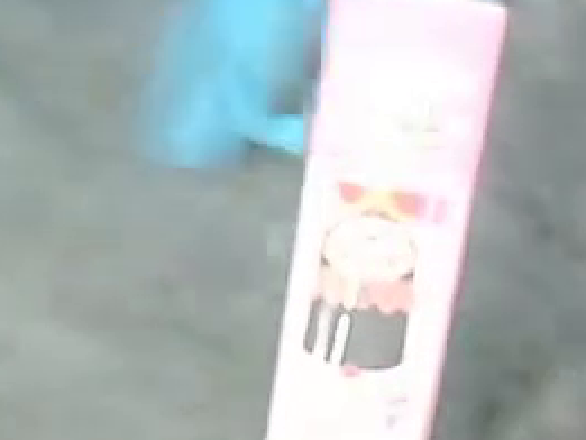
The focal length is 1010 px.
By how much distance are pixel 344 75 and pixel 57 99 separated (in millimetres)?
97

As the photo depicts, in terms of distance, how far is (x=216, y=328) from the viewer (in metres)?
0.202

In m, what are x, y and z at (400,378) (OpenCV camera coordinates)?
(0.013, 0.018, 0.117)

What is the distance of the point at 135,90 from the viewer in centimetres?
20.0

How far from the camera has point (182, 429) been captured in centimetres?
20.2

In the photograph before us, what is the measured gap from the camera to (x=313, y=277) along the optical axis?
117mm

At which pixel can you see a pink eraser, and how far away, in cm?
(380, 263), 11.5 cm

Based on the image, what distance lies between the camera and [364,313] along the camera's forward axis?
0.116 m

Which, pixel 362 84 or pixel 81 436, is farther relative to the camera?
pixel 81 436

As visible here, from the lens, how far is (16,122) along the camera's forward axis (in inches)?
7.76

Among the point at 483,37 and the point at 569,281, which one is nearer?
the point at 483,37

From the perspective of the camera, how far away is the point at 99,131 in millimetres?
199

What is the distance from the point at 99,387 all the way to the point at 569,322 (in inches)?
3.86

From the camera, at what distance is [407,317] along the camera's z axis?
116mm

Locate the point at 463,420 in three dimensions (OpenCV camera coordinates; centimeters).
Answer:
(3.6, 4.2, 20.9)

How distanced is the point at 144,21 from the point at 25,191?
3.9 cm

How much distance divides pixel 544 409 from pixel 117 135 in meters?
0.104
